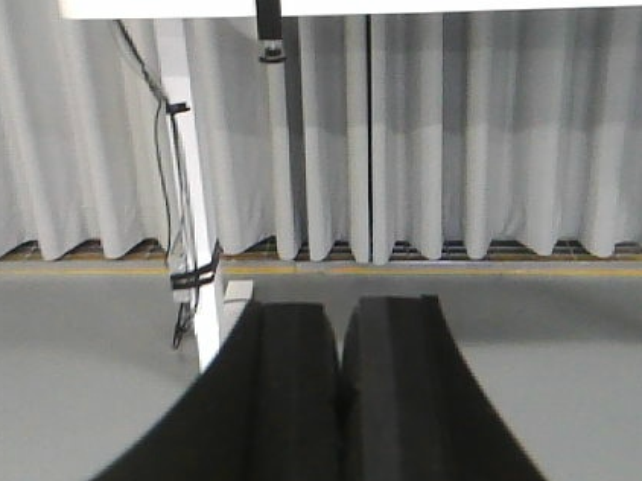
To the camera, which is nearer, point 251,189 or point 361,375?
point 361,375

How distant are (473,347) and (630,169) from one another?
59.1 cm

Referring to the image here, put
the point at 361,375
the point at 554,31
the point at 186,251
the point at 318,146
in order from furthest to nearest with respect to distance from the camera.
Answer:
1. the point at 318,146
2. the point at 554,31
3. the point at 186,251
4. the point at 361,375

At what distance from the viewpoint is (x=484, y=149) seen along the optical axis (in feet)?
5.643

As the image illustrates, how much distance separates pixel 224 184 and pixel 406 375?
175.0cm

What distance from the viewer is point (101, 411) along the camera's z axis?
4.918 ft

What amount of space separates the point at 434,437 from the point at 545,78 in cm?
165.4

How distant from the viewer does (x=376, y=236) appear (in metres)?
1.837

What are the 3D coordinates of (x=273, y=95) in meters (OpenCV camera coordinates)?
(-0.109, -0.327, 1.676)

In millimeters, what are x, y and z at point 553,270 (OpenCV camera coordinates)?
(566, 72, 1843)

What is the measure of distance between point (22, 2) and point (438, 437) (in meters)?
1.825

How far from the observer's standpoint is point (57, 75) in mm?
1770

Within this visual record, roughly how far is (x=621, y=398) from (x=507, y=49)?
0.751 meters

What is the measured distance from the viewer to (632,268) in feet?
6.000

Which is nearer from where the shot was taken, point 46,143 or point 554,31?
point 554,31

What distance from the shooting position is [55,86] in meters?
1.783

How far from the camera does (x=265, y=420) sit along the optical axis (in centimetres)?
9.3

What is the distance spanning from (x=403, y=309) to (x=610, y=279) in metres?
1.839

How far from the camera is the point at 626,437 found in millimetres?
1384

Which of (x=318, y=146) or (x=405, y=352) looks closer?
(x=405, y=352)

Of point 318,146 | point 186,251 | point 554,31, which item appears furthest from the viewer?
point 318,146

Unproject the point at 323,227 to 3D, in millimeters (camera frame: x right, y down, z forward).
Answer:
(6, -31, 1836)

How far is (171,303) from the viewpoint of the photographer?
1806 millimetres
